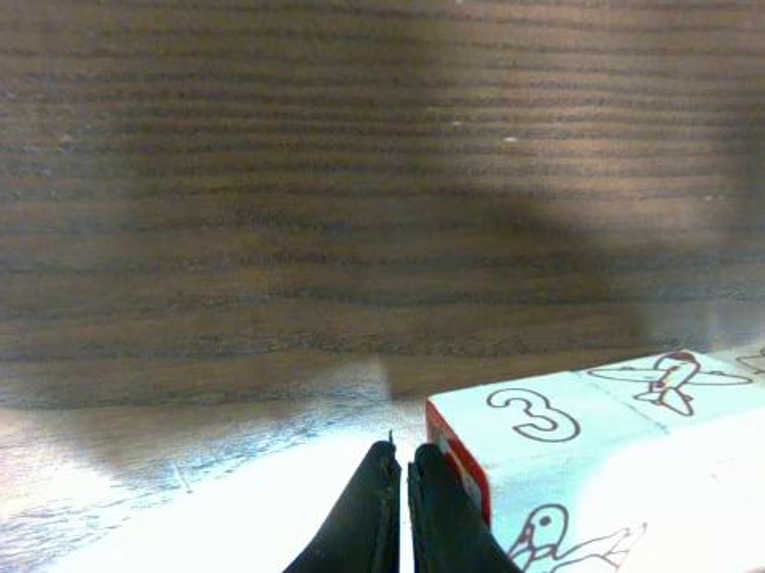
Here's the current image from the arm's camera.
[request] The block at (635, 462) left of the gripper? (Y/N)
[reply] N
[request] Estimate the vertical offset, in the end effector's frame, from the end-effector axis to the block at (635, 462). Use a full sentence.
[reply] In the wrist view, the vertical jog that puts the tool tip in line with the block at (635, 462) is 1.2 cm up.
